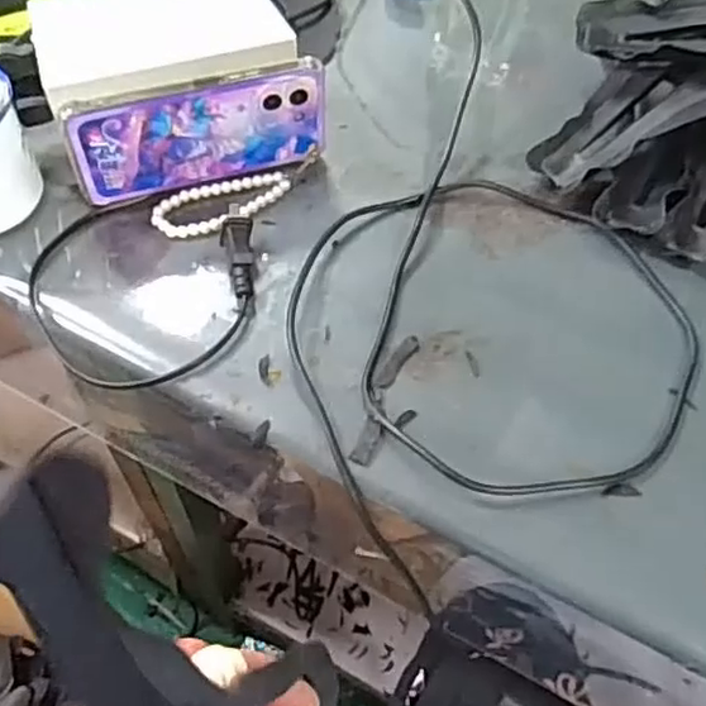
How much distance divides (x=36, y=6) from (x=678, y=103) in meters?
0.426

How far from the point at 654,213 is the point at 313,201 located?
0.230 metres

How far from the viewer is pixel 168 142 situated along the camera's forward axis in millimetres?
528

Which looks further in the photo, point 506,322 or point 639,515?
point 506,322

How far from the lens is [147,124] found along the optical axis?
1.679 ft

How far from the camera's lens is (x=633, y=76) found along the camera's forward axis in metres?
0.559

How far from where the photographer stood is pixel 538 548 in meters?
0.425

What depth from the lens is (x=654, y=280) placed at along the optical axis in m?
0.524

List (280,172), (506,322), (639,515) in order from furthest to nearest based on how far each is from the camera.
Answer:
(280,172) → (506,322) → (639,515)

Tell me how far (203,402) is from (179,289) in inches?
3.54

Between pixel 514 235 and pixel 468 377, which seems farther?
pixel 514 235

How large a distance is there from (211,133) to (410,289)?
166 mm

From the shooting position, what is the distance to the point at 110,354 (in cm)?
50.0

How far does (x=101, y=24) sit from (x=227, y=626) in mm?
885

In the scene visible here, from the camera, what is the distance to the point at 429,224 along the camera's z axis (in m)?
0.537

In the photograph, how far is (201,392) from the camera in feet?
1.552

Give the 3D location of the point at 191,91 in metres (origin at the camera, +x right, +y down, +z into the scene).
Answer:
(-0.100, -0.163, 0.505)

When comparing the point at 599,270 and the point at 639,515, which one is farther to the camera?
the point at 599,270

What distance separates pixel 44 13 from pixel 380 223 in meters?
0.256

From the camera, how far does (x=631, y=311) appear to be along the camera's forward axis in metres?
0.506

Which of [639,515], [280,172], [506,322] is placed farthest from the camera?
[280,172]

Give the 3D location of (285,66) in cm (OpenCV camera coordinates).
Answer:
(-4.3, -18.1, 51.4)

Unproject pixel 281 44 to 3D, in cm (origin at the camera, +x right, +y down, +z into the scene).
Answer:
(-4.5, -19.3, 51.0)
